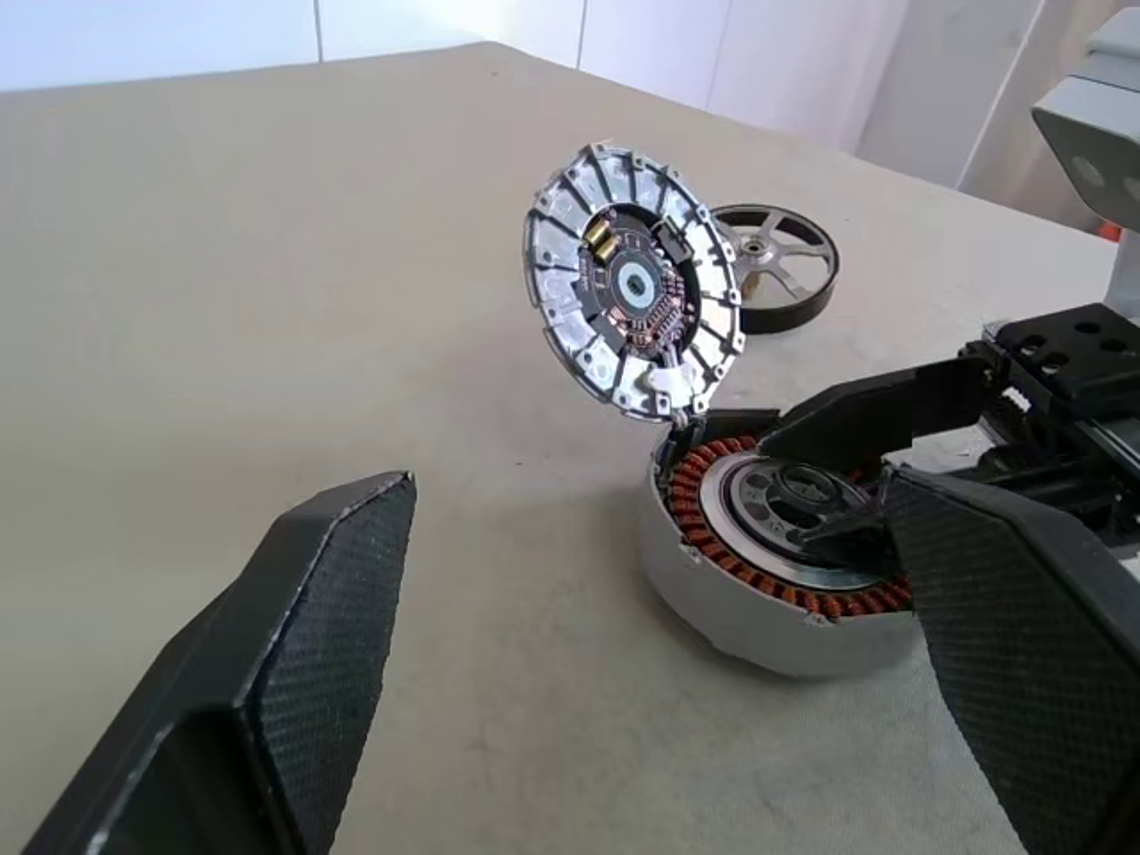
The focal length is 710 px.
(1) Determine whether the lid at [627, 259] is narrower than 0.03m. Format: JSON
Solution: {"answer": false}
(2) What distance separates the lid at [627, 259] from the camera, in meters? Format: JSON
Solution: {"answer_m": 0.208}
